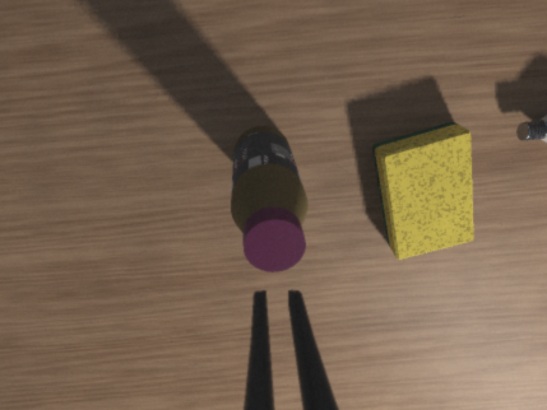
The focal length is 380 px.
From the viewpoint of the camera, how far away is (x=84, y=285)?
344 mm

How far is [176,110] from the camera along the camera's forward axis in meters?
0.279

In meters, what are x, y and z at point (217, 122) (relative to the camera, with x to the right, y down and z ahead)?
(-0.042, -0.061, 0.285)

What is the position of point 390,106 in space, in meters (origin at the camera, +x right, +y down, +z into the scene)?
(0.086, -0.073, 0.289)

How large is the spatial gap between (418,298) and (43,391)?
0.409 metres

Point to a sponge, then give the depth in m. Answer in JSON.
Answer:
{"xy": [426, 189], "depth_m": 0.295}

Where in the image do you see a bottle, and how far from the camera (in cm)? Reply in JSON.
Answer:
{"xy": [268, 200], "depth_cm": 19.4}

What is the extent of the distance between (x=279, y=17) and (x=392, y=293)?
26.4 centimetres

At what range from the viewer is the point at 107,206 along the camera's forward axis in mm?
310

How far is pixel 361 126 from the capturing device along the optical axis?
29.5 cm

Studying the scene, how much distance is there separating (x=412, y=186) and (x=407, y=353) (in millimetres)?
214

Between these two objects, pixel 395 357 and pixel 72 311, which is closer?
pixel 72 311

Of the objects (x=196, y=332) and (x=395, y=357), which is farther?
(x=395, y=357)

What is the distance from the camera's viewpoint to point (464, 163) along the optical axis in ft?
0.944

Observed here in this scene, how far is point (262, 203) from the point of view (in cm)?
19.3

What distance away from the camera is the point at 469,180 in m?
0.294

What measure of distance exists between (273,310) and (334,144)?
0.568 ft

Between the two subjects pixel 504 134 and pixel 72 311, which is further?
pixel 72 311

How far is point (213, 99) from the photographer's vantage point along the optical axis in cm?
27.7
